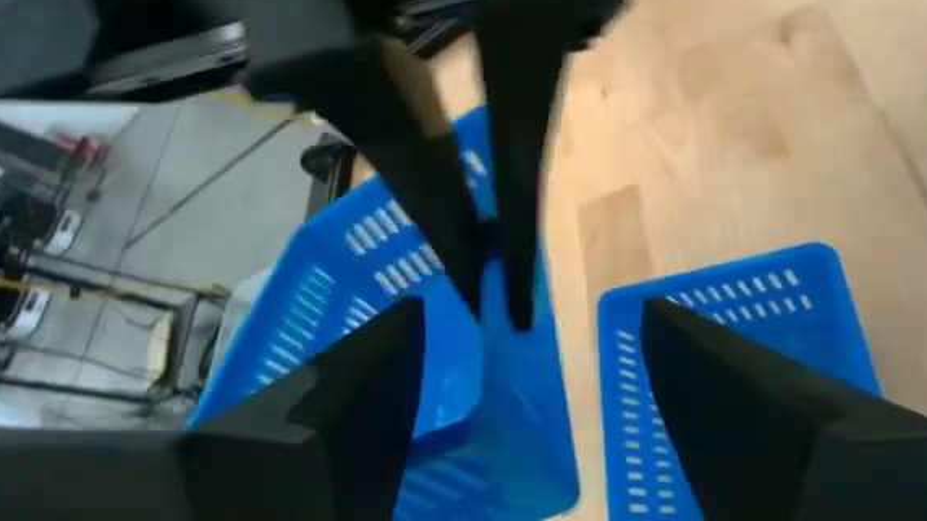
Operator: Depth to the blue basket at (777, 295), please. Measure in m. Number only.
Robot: 0.251
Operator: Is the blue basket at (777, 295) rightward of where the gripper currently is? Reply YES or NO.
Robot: YES
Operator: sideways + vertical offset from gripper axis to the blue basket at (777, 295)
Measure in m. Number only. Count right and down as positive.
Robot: 0.129, 0.058
